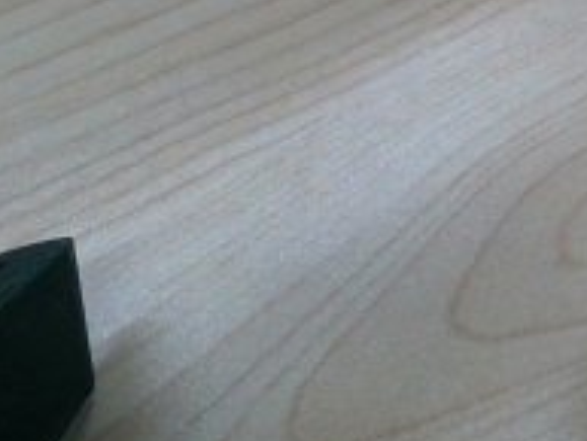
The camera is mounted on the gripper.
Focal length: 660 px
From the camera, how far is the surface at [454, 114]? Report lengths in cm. Approximately 9.1 cm.
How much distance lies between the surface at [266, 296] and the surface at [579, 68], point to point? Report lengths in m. Approximately 0.055 m.
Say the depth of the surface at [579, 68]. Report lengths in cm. Approximately 9.3 cm.
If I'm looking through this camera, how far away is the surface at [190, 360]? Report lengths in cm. Approximately 7.9 cm.
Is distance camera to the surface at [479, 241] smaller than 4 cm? No.
